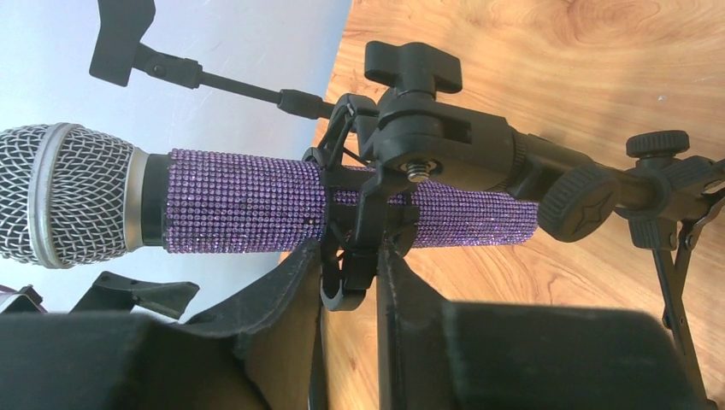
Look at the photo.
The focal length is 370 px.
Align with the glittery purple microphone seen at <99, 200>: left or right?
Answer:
Left.
